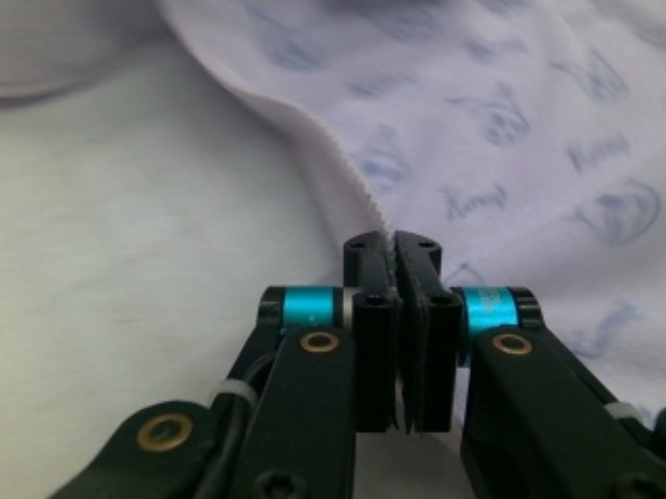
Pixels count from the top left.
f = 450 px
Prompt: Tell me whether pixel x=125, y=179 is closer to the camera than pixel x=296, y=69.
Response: yes

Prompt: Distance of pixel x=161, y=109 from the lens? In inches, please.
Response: 6.1

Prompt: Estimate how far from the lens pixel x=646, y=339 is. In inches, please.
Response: 4.1

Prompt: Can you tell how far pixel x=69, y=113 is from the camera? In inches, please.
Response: 6.0

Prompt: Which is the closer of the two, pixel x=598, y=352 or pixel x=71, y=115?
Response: pixel x=598, y=352

